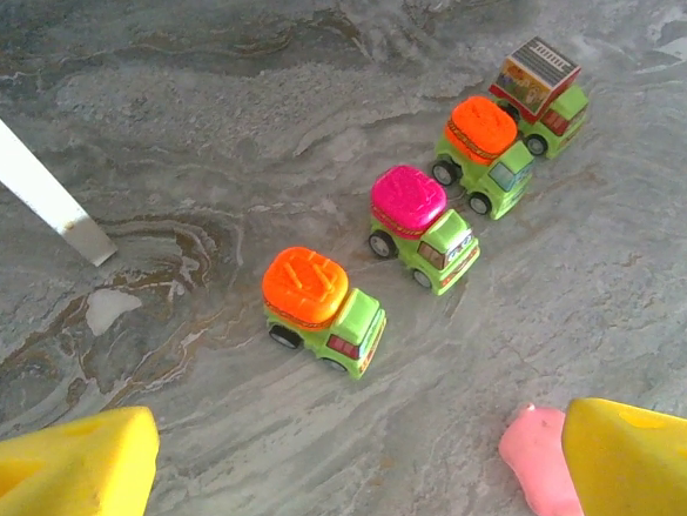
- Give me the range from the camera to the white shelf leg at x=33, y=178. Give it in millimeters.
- 143 mm
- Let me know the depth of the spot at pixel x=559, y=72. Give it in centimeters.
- 21.7 cm
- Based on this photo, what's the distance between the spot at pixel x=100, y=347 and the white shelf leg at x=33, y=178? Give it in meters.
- 0.074 m
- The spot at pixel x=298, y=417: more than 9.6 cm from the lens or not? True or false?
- true
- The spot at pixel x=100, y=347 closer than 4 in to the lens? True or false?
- false
